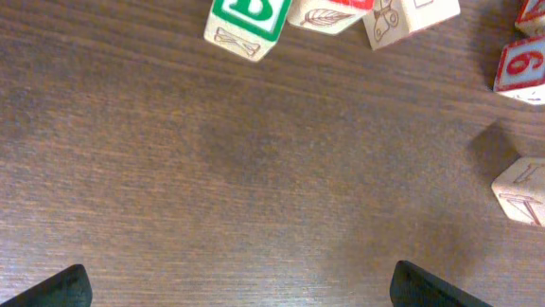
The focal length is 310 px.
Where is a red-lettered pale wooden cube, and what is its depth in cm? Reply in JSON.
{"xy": [520, 72], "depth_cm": 17.3}
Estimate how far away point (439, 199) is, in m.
0.19
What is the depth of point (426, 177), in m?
0.18
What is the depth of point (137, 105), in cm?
14.7
